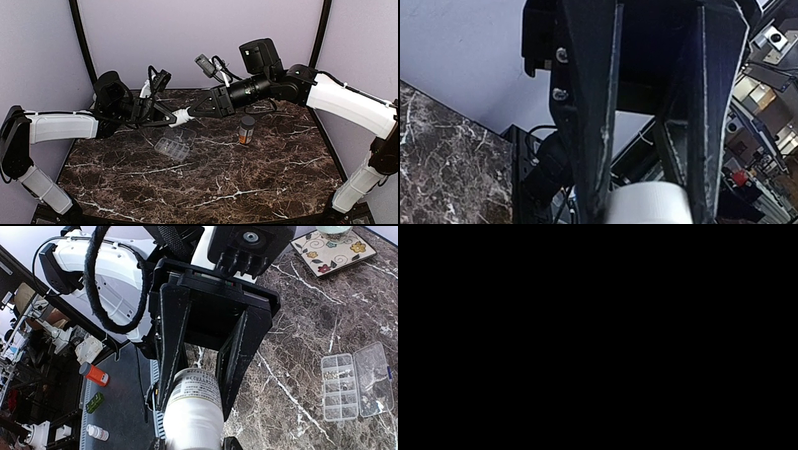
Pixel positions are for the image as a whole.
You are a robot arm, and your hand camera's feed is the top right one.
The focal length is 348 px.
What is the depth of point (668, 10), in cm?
12.5
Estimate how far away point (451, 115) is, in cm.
60.5
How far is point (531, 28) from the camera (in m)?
0.14
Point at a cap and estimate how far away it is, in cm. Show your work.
Pixel: (648, 213)
Opposite edges: (608, 207), (689, 207)
Span in pixels = 689 - 608 = 81 px
Actual span ≈ 2.3 cm
Distance = focal length × actual span / span in pixels = 348 × 2.3 / 81 = 9.9 cm
